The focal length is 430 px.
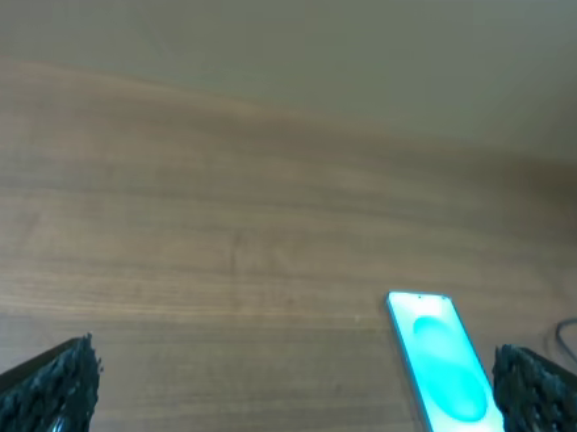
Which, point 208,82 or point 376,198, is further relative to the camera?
point 208,82

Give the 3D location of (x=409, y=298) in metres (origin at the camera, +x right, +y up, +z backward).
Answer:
(0.112, -0.077, -0.390)

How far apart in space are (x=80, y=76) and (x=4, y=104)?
11.3 cm

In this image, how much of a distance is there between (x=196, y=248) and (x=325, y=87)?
0.359m

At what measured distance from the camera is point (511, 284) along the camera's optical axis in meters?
0.462

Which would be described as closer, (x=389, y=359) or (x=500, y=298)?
(x=389, y=359)

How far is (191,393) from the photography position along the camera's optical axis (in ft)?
0.921

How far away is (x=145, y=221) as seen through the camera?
1.278 ft

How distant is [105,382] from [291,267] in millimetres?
179

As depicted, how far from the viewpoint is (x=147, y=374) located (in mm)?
283

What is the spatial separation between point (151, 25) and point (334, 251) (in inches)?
14.62

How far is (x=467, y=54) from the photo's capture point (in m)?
0.625

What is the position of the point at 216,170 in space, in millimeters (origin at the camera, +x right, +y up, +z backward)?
(-79, 51, -477)

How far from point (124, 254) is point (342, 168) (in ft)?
0.983

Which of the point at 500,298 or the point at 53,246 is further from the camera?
the point at 500,298

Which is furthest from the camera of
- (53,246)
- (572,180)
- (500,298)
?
(572,180)

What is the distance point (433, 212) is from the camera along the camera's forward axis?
20.99 inches

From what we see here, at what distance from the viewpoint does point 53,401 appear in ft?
0.267

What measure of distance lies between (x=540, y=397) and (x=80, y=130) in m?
0.491

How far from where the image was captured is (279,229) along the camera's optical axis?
43.0 cm

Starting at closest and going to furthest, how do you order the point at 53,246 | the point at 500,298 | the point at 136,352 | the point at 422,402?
1. the point at 136,352
2. the point at 422,402
3. the point at 53,246
4. the point at 500,298

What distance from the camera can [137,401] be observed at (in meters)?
0.268

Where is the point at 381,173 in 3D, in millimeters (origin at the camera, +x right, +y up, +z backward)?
(127, 57, -571)
